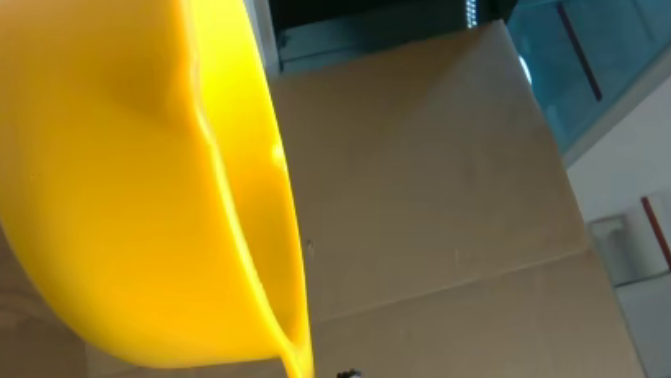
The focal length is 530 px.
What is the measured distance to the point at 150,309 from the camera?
7.6 centimetres

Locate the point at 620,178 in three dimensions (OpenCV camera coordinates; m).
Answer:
(0.968, -0.034, 1.826)

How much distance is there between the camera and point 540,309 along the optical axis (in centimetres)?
70.0

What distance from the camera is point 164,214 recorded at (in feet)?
0.230

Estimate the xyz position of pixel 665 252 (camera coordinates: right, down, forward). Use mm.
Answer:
(1302, 251, 2101)

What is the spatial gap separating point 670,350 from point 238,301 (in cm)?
236.1

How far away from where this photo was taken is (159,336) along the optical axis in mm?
79

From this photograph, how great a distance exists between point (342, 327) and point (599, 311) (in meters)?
0.341

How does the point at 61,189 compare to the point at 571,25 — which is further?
the point at 571,25

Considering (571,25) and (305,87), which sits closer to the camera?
(305,87)

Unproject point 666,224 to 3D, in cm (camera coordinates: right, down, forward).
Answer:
(132.9, 14.3, 214.2)

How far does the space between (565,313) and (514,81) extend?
34.7cm

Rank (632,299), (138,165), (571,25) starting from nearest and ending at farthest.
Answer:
(138,165) → (632,299) → (571,25)

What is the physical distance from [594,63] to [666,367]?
4.215 feet

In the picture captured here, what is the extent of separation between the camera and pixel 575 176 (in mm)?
1775

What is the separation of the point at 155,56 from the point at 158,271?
0.029 m

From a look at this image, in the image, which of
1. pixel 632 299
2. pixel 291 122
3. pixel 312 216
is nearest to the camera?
pixel 312 216

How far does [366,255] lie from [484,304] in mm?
174

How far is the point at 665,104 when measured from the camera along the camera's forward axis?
1.338 meters

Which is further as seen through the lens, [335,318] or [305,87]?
[305,87]

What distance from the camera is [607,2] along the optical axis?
2.312 meters

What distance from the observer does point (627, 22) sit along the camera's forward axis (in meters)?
2.273

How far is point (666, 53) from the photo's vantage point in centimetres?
118.0
